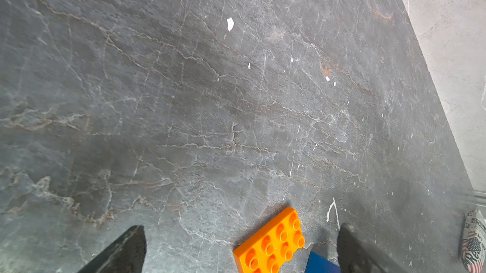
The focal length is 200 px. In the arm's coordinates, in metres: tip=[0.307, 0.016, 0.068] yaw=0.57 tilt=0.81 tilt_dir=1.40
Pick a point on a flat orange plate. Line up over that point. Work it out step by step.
Flat orange plate: at (270, 250)
Where the gripper would land: (195, 209)
Error right in the picture ~ 0.059 m
Error up in the picture ~ -0.038 m
Picture right, in the arm's axes = (cos(yaw), sin(yaw)) = (cos(0.57), sin(0.57)) = (0.842, 0.540)
Picture up, in the arm's axes = (-sin(yaw), cos(yaw)) = (-0.540, 0.842)
Move = error right * picture right + error up * picture up = 0.059 * (0.842, 0.540) + (-0.038) * (-0.540, 0.842) = (0.070, 0.000) m
Target = tip + move = (0.307, 0.016) + (0.070, 0.000) = (0.377, 0.016) m
Length of the move = sqrt(0.070**2 + 0.000**2) = 0.070 m
Lined up before moving (within 0.02 m)? 0.070 >= 0.02, so no
